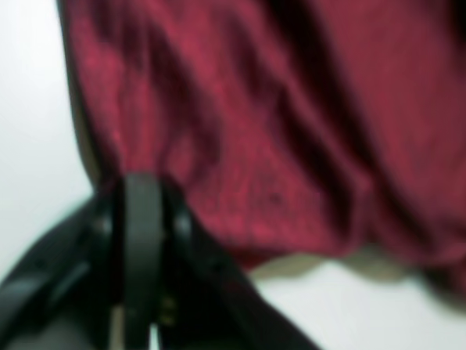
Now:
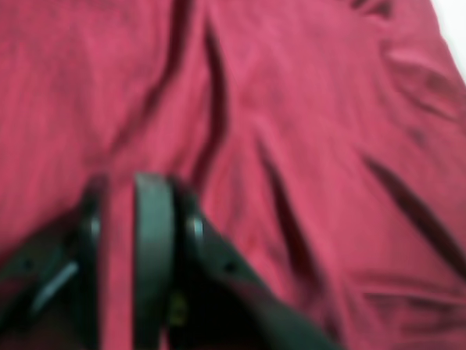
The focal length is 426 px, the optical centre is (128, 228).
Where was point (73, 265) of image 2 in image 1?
on the gripper
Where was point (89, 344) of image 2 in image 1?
on the gripper
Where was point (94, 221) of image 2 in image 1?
on the gripper
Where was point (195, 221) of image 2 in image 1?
on the gripper
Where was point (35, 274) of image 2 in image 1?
on the gripper
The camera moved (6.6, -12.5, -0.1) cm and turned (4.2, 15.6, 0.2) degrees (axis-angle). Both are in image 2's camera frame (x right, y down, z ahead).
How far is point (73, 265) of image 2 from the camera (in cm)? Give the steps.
Same point in image 1: it moves with the camera, so can't triangulate
Depth by eye ≈ 8.9 cm
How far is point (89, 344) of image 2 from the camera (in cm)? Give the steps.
Same point in image 1: it moves with the camera, so can't triangulate
Depth by eye ≈ 10.3 cm
